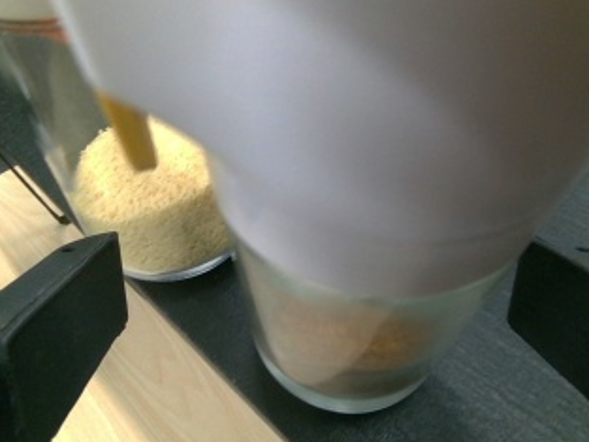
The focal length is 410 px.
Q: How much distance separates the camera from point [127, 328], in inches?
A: Point [127, 328] sits about 14.1in away.
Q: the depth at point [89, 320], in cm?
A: 7.8cm, roughly.
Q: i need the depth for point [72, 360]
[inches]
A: It's roughly 2.9in from the lens.
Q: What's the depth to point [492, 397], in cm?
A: Roughly 13.1cm from the viewpoint.
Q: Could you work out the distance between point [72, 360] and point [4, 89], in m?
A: Estimated: 0.228m.
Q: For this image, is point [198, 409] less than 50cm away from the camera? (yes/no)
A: Yes
